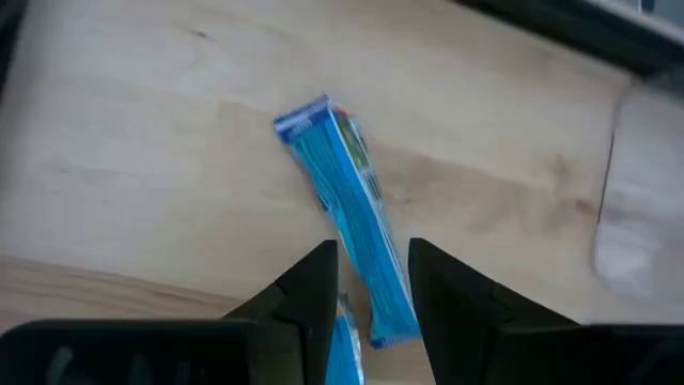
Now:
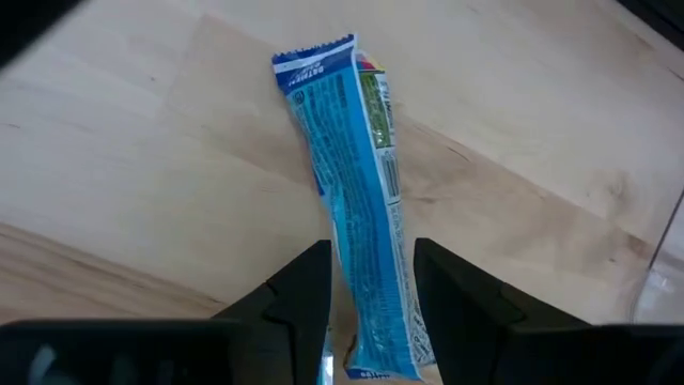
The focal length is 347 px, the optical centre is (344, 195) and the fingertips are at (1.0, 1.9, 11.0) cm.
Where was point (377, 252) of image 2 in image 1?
[374, 244]
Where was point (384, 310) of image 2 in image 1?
[387, 286]
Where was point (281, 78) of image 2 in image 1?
[284, 134]
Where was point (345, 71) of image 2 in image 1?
[327, 121]
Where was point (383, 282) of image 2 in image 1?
[382, 264]
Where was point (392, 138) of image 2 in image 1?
[369, 161]
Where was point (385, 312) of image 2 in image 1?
[388, 288]
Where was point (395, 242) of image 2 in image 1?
[386, 235]
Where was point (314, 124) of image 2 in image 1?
[312, 162]
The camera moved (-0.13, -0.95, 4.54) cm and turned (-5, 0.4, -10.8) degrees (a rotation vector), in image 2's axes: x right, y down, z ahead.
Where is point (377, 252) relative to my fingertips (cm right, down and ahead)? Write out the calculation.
Match in image 1: (374, 244)
Lens distortion: small
With the camera's turn undone = (374, 244) rotated by (5, -0.4, 10.8) degrees = (365, 218)
Disparity in y = 218 - 252 = -34 px
Pixels from centre = 218 - 195 = 23 px
Depth = (focal length * move down - pixels from centre * move ahead) / disparity = (347 * (-0.95) - 23 * 4.54) / (-34) = (-329.65 - 104.42) / (-34) = -434.07 / (-34) = 12.8 cm
Right of the camera = (x - centre x) * depth / focal length = (377 - 344) * 12.8 / 347 = 1.2 cm
Down from the camera = (y - centre y) * depth / focal length = (252 - 195) * 12.8 / 347 = 2.1 cm
From the fingertips = (right, down, depth) - fingertips = (1.2, 2.1, 12.8) - (1.0, 1.9, 11.0) = (0.2, 0.2, 1.8) cm
Between the fingers? no
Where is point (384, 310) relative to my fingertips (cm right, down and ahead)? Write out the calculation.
Match in image 1: (387, 286)
Lens distortion: small
With the camera's turn undone = (387, 286) rotated by (5, -0.4, 10.8) degrees = (369, 260)
Disparity in y = 260 - 310 = -50 px
Pixels from centre = 260 - 195 = 65 px
Depth = (focal length * move down - pixels from centre * move ahead) / disparity = (347 * (-0.95) - 65 * 4.54) / (-50) = (-329.65 - 295.1) / (-50) = -624.75 / (-50) = 12.5 cm
Right of the camera = (x - centre x) * depth / focal length = (384 - 344) * 12.5 / 347 = 1.4 cm
Down from the camera = (y - centre y) * depth / focal length = (310 - 195) * 12.5 / 347 = 4.1 cm
From the fingertips = (right, down, depth) - fingertips = (1.4, 4.1, 12.5) - (1.0, 1.9, 11.0) = (0.4, 2.2, 1.5) cm
Between the fingers? no
